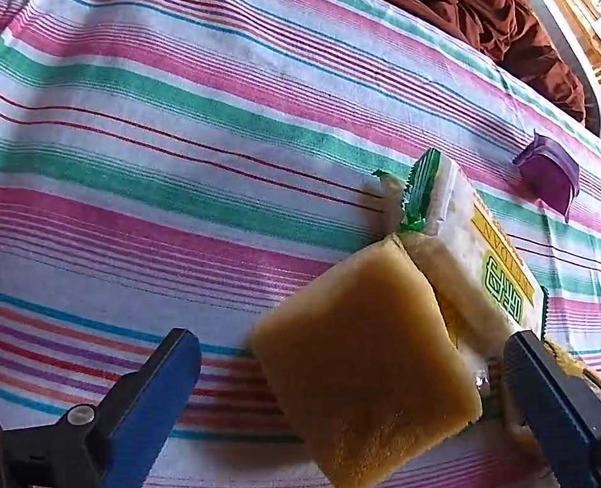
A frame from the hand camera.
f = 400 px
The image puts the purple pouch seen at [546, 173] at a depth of twenty-four centimetres.
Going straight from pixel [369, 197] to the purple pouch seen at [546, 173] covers fifteen centimetres.
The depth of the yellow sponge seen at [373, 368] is eleven centimetres.
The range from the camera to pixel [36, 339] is eleven centimetres.
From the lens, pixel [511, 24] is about forty-four centimetres away.
